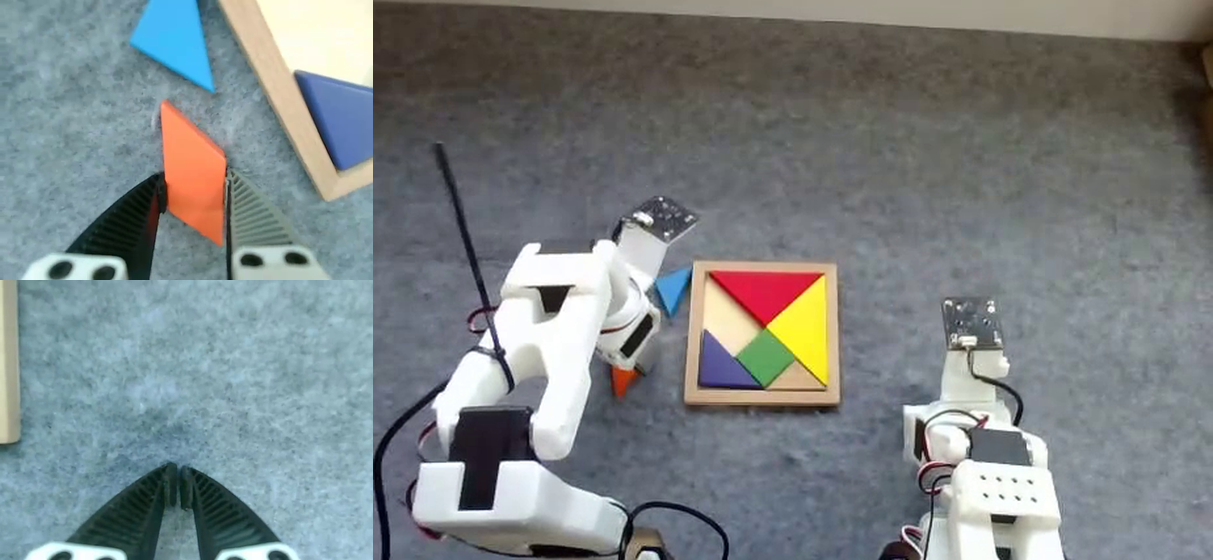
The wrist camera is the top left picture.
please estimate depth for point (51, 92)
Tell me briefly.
Approximately 0.118 m.

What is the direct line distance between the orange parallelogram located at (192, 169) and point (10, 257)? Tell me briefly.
roughly 0.130 m

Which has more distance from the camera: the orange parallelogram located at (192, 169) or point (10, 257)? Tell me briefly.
Farther: point (10, 257)

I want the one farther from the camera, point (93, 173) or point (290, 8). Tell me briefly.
My answer is point (93, 173).

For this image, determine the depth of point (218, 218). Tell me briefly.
Depth: 0.128 m.

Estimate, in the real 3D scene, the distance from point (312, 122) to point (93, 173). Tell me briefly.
0.107 m

